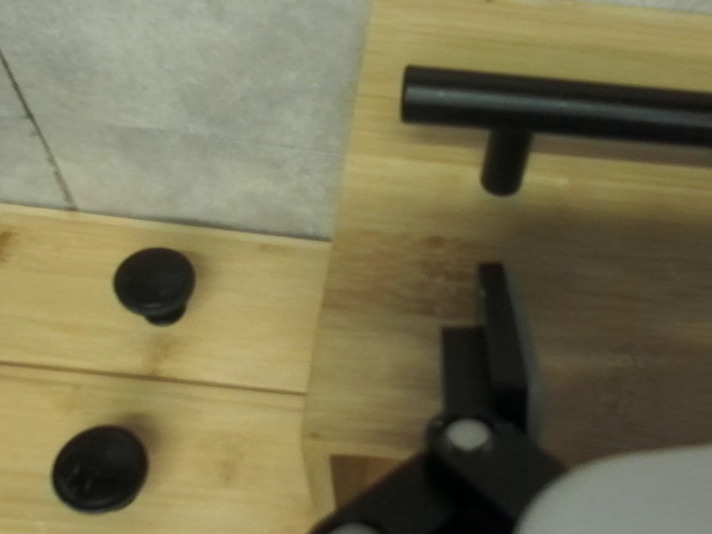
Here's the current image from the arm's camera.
<question>Does the drawer at column 625, row 256 sit beyond the 3 inches mark from the camera?</question>
<answer>yes</answer>
<question>How far from the camera would you say the spot at pixel column 443, row 164 is? Use inches.</question>
<answer>7.7 inches</answer>
<question>Next, the distance between the drawer at column 625, row 256 and the spot at pixel column 522, row 414. Use inches.</question>
<answer>3.1 inches</answer>
